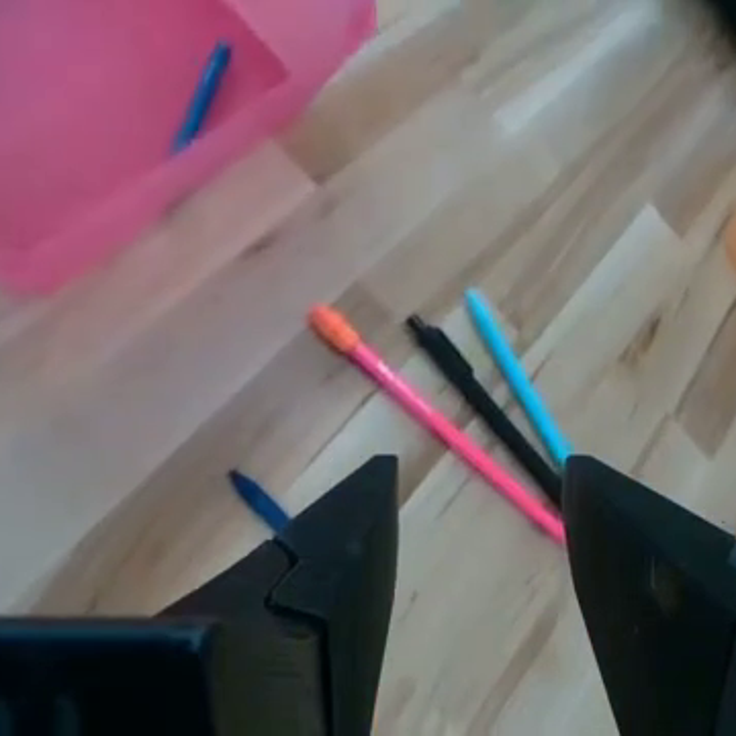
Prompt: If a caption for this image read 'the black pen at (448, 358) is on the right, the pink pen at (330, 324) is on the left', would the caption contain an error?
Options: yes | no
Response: no

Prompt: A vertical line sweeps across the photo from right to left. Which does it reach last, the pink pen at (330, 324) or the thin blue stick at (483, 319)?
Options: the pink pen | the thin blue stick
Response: the pink pen

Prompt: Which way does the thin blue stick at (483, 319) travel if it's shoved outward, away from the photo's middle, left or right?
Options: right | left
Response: right

